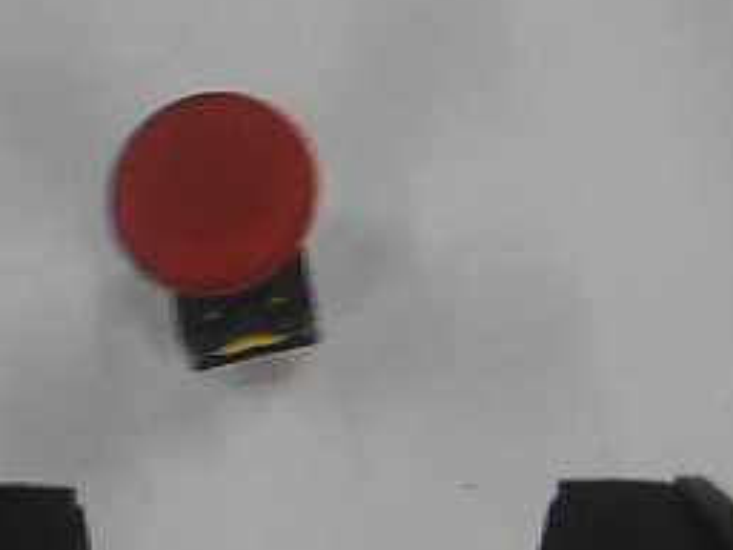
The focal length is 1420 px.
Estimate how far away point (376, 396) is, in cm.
32.1
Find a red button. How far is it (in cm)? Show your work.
Location: (213, 193)
Edge pixels: (110, 193), (316, 193)
Size in pixels = 316 - 110 = 206 px
Actual size ≈ 3.7 cm
Depth = focal length * actual size / size in pixels = 1420 * 3.7 / 206 = 25.5 cm
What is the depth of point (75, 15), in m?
0.348
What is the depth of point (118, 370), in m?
0.322
